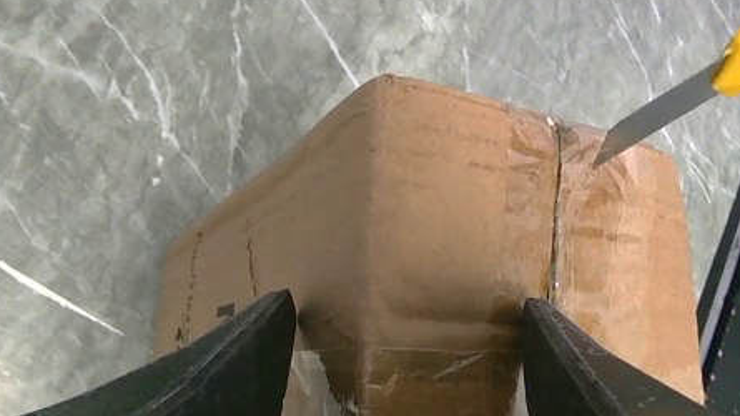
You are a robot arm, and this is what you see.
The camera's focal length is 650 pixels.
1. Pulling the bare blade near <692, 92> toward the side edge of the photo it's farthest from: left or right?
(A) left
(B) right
A
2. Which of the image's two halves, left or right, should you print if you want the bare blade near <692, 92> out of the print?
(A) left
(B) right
A
